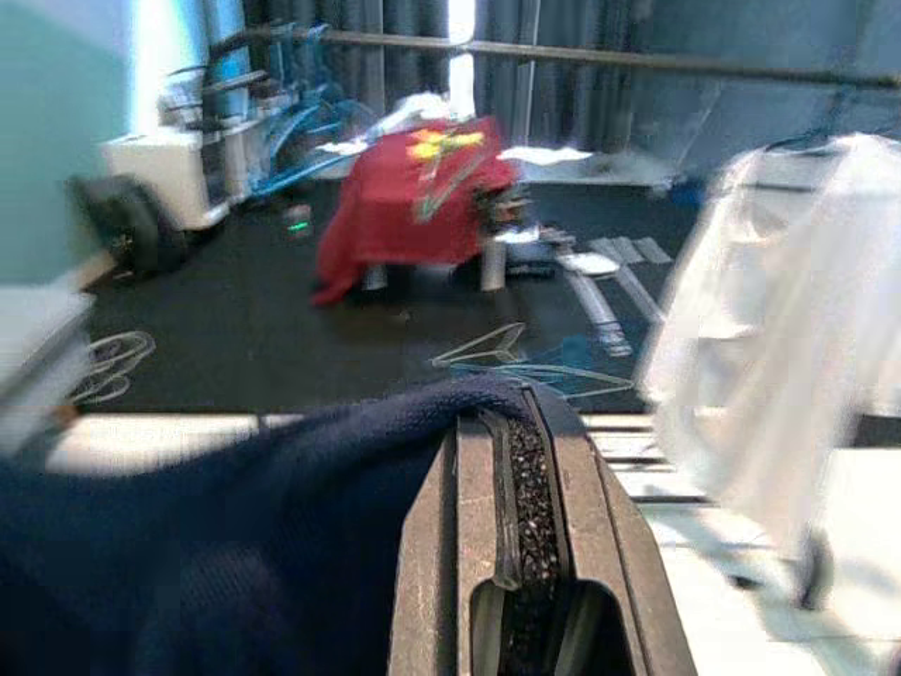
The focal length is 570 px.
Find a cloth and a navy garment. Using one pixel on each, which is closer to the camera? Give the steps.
Cloth: pixel (770, 348), depth ≈ 81.3 cm
Navy garment: pixel (242, 559), depth ≈ 10.2 cm
Compare the depths: 10.2 < 81.3
Closer: navy garment
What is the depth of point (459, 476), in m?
0.074
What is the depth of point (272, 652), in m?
0.101
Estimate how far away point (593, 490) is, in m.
0.073
